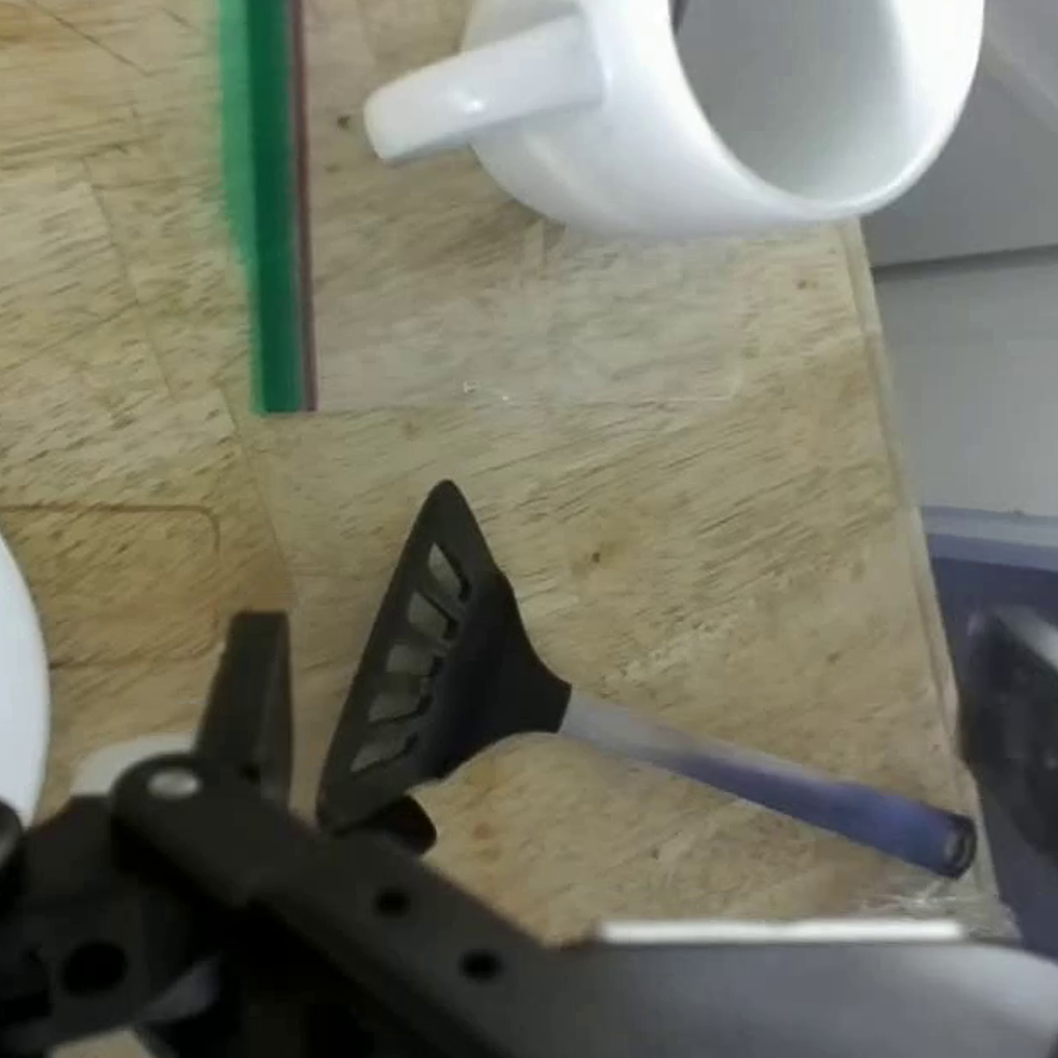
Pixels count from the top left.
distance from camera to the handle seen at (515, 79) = 25.9 cm
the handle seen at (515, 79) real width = 1.7 cm
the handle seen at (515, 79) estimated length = 5.4 cm
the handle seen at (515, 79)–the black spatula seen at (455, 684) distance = 15.9 cm
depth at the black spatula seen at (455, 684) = 34.0 cm
